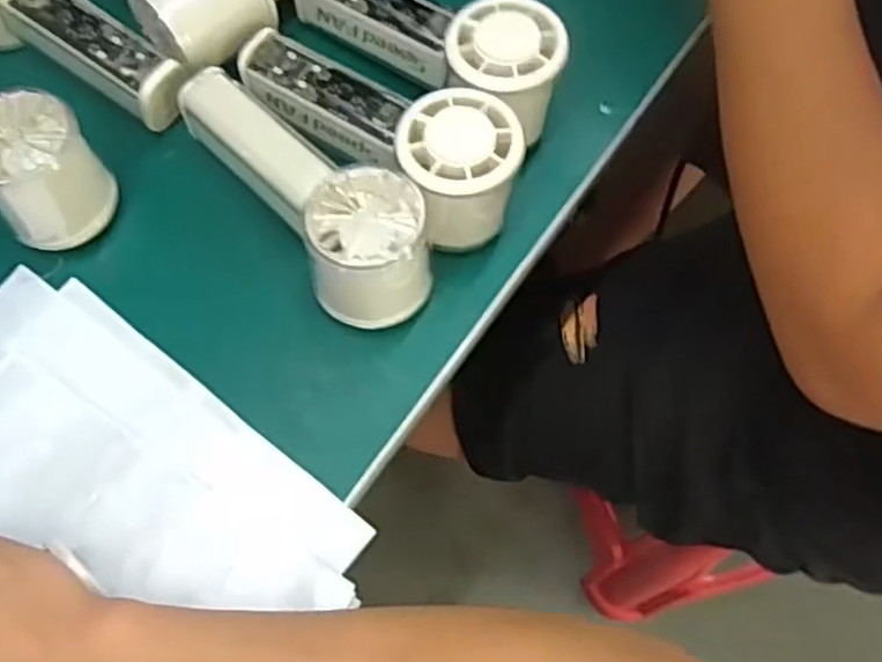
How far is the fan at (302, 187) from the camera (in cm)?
38.7
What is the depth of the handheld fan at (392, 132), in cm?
39.5
